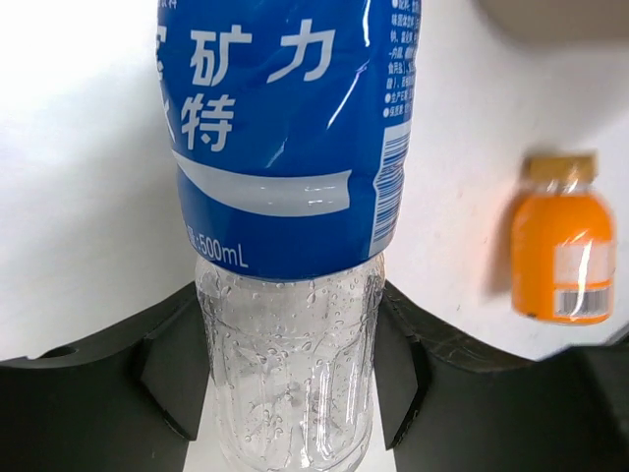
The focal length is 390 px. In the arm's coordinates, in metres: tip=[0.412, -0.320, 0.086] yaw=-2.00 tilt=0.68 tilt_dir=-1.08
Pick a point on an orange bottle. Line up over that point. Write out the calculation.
Orange bottle: pixel (562, 235)
Going straight down, the gripper lands at: (239, 227)
Offset right in the image ~ 0.208 m
Offset up in the image ~ -0.021 m
Image right, in the arm's axes = (cos(yaw), sin(yaw)) = (cos(-2.00), sin(-2.00)) = (-0.416, -0.909)
Image up, in the arm's axes = (-sin(yaw), cos(yaw)) = (0.909, -0.416)
Move = offset right * image right + offset up * image up = 0.208 * (-0.416, -0.909) + (-0.021) * (0.909, -0.416) = (-0.106, -0.180) m
New position = tip + move = (0.412, -0.320) + (-0.106, -0.180) = (0.306, -0.500) m
Distance to move = sqrt((-0.106)**2 + (-0.180)**2) = 0.209 m
Lined up before moving (within 0.02 m)? 0.209 >= 0.02, so no
